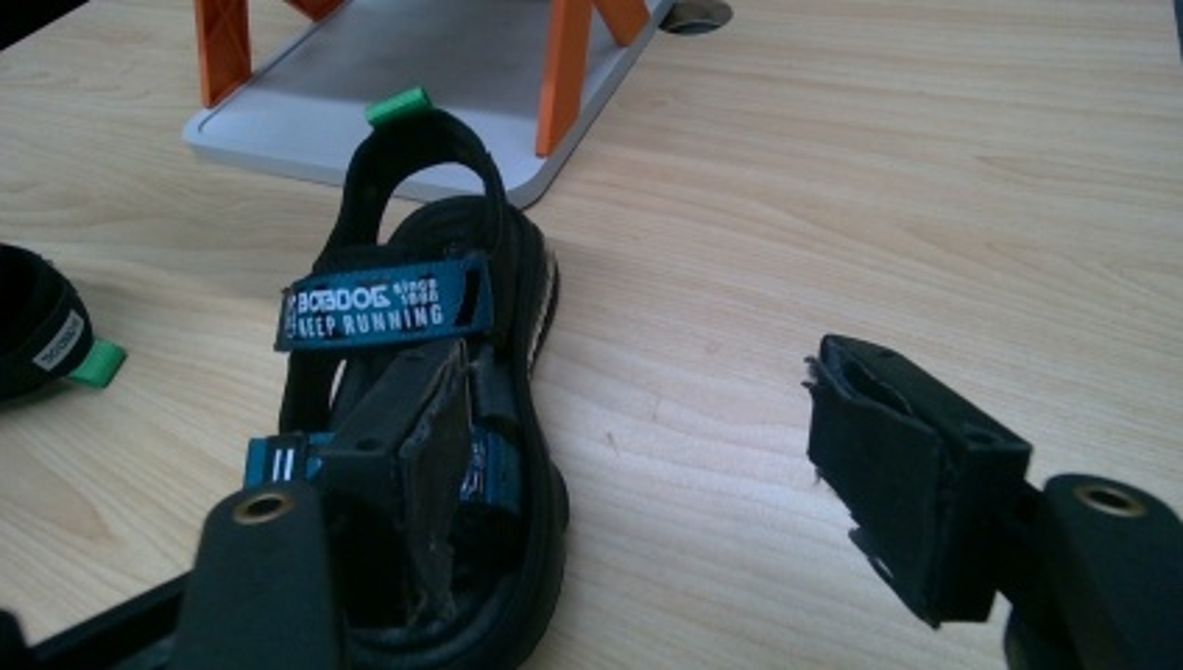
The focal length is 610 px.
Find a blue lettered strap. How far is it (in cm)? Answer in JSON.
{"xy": [425, 300], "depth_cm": 15.3}
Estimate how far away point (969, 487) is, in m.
0.068
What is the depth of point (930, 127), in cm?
29.2
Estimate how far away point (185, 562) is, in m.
0.207
